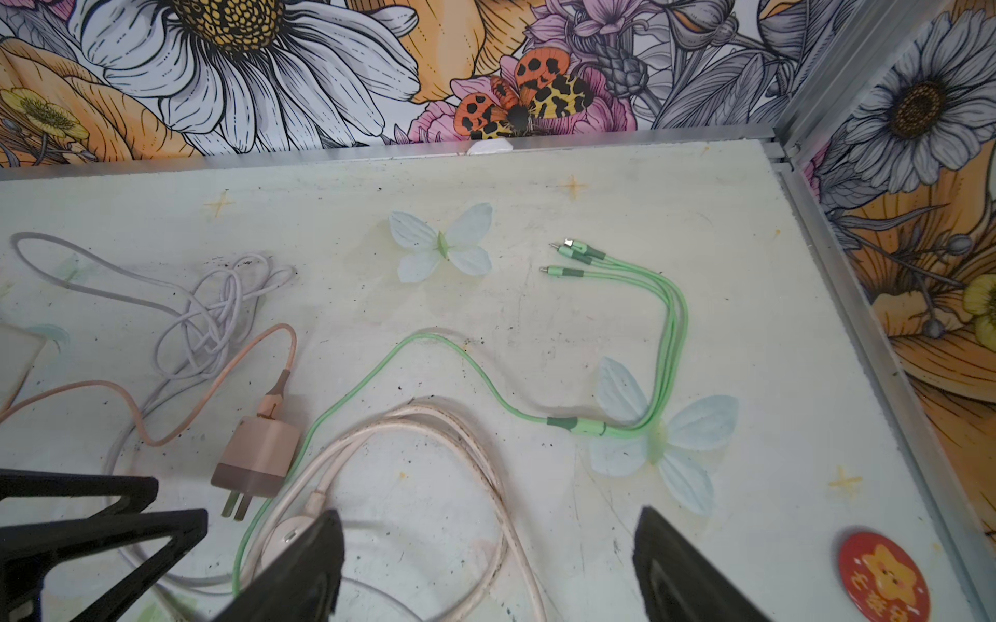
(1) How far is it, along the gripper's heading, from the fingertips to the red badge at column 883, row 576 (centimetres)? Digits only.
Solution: 6.3
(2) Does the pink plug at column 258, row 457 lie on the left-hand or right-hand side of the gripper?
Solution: left
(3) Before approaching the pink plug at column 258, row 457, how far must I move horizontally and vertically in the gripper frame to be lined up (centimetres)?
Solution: 15.2 to the left, then 9.0 down
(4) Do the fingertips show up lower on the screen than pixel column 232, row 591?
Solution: no
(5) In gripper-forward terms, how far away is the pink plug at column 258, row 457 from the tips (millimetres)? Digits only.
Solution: 113
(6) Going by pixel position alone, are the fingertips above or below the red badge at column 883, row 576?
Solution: above
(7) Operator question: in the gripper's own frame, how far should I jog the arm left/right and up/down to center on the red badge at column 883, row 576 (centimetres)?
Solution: 24.5 to the right, then 13.5 down
